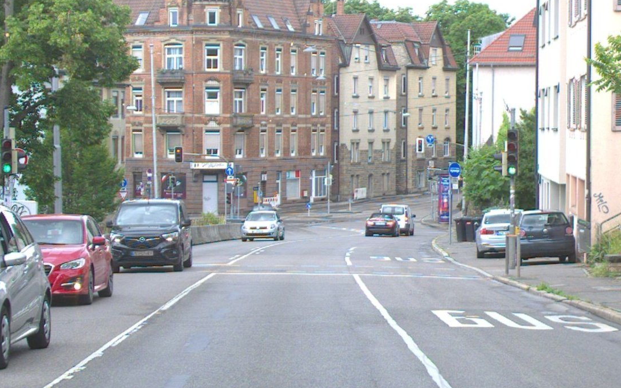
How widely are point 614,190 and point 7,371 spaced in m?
31.8

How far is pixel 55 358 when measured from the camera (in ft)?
65.5

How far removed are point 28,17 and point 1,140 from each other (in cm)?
387

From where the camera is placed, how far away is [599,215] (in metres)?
52.9

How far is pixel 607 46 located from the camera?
4829 cm

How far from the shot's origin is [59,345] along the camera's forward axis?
2166 cm

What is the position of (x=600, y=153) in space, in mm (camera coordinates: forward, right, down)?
(51734, 7728, -1084)

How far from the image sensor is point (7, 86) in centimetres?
6362

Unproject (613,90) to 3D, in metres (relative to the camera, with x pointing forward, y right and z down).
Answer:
(48.27, 7.53, -2.57)

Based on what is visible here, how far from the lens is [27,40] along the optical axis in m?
59.4

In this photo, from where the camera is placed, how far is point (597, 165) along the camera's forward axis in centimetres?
5203

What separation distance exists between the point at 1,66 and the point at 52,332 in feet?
146

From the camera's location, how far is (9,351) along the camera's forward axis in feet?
61.4

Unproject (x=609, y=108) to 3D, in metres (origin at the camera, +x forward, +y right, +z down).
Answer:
(48.24, 7.42, -2.12)

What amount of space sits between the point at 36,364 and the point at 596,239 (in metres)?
30.0

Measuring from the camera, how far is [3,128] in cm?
6060
